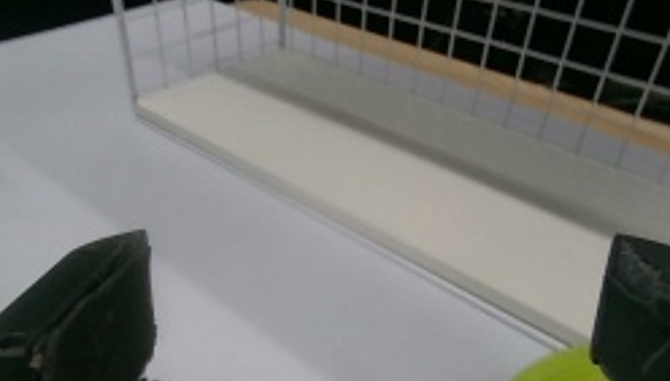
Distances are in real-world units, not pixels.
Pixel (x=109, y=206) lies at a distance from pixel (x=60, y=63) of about 235 millimetres.
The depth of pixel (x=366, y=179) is 351 millimetres.
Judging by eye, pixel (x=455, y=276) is 288 millimetres from the camera.
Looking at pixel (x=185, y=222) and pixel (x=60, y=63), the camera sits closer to pixel (x=185, y=222).
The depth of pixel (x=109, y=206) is 338 millimetres.
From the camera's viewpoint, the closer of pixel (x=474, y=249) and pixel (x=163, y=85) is pixel (x=474, y=249).
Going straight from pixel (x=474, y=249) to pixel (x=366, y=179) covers 82 millimetres.
